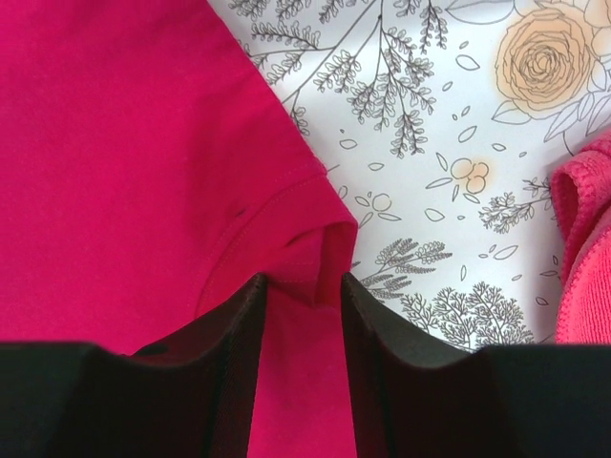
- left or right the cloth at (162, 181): Left.
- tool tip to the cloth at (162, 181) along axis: 3.4 cm.
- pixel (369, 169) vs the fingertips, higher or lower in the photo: Higher.
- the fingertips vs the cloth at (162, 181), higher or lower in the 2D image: Lower.
